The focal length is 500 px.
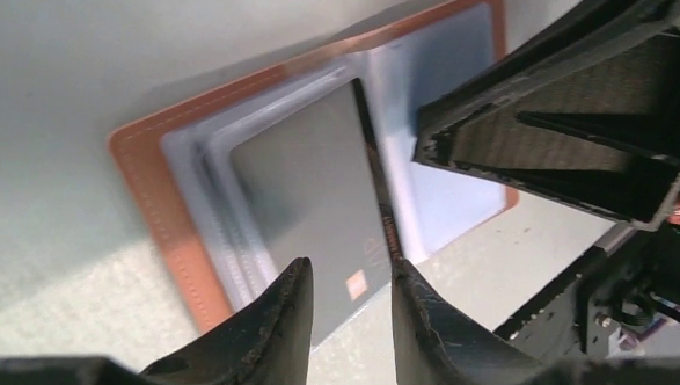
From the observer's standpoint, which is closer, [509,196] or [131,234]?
[131,234]

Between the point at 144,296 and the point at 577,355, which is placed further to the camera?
the point at 577,355

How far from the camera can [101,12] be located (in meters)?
0.131

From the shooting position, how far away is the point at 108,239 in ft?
0.490

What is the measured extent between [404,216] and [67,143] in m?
0.119

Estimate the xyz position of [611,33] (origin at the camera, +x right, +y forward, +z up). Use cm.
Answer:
(7.8, 14.1, 4.6)

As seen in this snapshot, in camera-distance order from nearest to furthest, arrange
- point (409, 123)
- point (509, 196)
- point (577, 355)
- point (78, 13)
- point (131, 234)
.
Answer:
point (78, 13), point (131, 234), point (409, 123), point (509, 196), point (577, 355)

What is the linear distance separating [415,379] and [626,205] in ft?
0.377

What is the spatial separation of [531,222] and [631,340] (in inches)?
9.42

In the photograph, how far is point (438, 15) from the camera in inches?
7.50

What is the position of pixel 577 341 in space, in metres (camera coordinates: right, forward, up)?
(0.178, 0.362, -0.111)

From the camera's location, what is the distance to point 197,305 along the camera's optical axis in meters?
0.171

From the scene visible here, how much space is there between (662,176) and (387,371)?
156 mm

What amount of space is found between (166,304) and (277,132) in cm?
6.9

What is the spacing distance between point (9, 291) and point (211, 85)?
0.081 m

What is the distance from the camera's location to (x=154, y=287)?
163mm

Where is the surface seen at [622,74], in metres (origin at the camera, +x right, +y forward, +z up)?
(0.085, 0.148, 0.036)

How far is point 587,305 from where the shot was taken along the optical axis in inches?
13.24

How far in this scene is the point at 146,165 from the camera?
14.8 cm

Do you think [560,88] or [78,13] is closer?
[78,13]

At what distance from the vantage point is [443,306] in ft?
0.335

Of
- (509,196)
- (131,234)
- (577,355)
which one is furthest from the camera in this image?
(577,355)

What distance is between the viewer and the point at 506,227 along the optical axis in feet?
0.878
